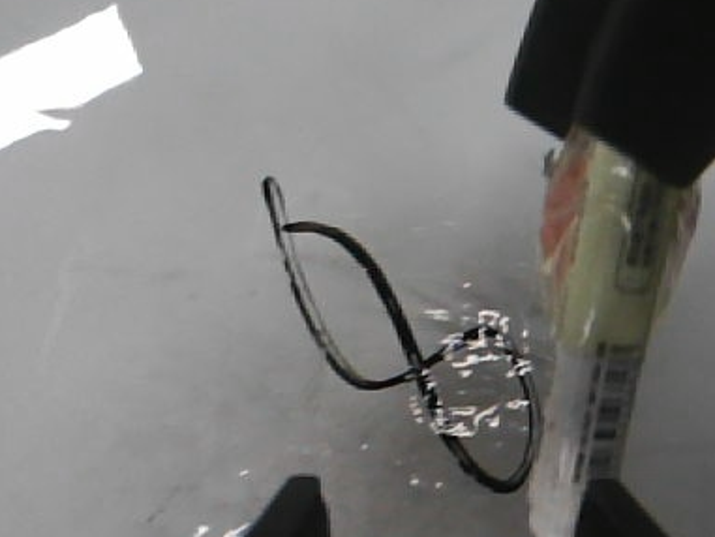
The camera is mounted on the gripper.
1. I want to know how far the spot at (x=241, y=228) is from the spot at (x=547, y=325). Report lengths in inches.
3.6
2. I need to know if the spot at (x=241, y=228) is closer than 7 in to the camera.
no
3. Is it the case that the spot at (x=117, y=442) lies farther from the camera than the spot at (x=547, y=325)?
no
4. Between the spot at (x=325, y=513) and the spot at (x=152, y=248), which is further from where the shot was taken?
spot at (x=152, y=248)
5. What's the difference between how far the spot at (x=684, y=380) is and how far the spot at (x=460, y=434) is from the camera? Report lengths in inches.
1.5
